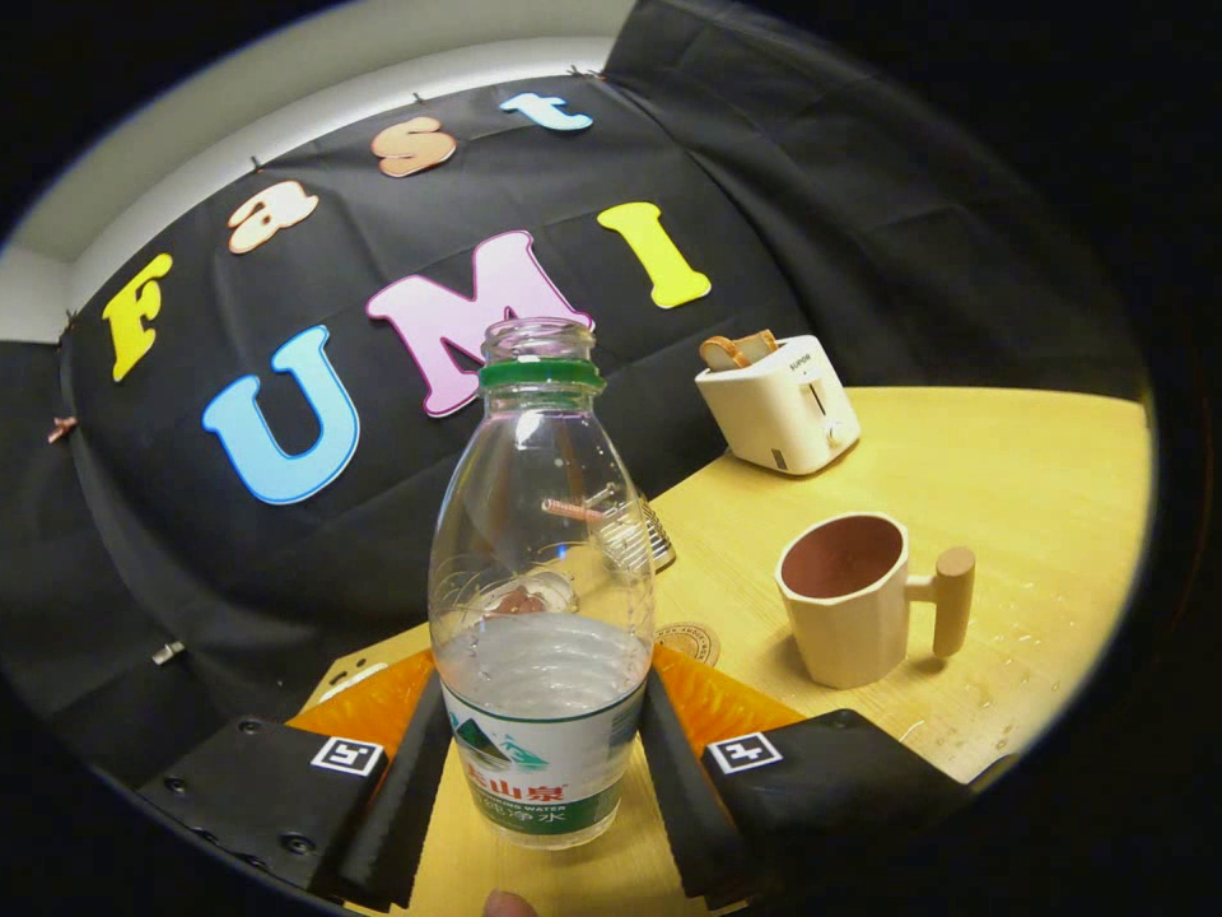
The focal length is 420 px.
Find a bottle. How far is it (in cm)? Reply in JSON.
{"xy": [544, 562], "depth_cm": 9.2}
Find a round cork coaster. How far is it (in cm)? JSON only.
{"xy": [690, 638], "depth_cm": 31.3}
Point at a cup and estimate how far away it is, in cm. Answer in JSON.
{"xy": [838, 628], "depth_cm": 16.3}
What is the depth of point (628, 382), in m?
0.730
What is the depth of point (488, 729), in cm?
9.0
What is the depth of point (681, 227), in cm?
73.9
